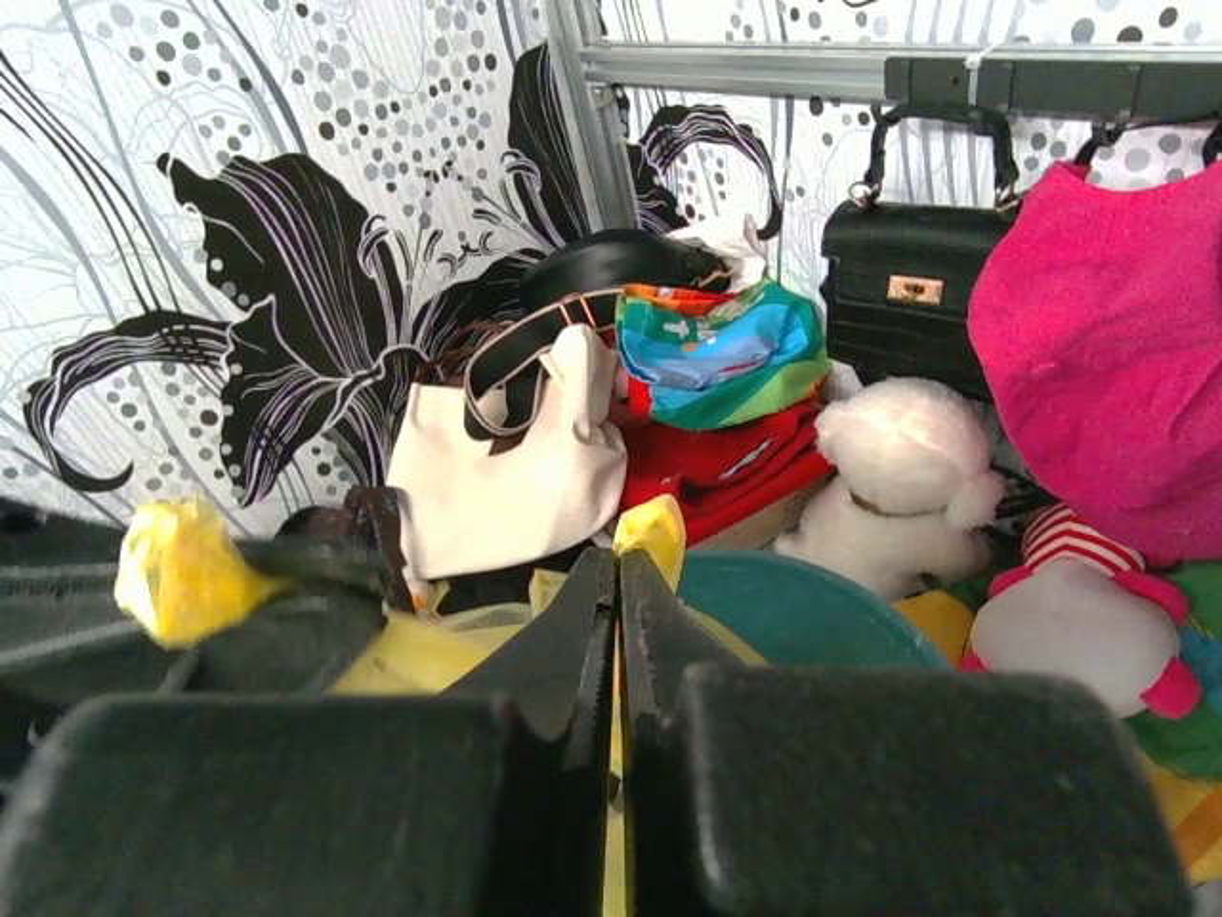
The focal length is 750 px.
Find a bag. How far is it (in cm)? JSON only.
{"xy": [905, 262], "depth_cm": 54.2}
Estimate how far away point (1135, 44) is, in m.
0.422
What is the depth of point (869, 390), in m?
0.594
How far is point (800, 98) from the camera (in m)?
0.616
